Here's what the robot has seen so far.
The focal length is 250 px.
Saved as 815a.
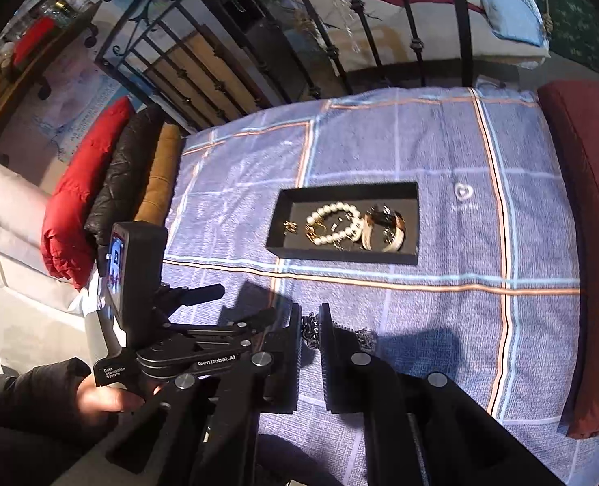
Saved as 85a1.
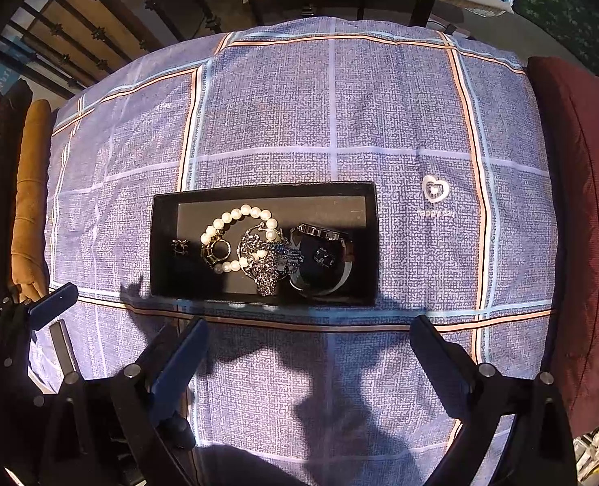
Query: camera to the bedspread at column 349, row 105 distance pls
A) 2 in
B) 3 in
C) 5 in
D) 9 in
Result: D
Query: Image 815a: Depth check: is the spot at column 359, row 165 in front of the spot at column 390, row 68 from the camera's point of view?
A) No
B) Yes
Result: B
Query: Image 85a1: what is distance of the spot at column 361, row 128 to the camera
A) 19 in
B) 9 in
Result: B
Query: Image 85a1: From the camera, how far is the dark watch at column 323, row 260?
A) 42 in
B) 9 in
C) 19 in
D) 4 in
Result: B
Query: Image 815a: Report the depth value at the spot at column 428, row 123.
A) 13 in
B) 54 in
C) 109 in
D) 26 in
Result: A
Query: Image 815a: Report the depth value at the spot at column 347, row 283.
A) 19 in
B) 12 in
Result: B
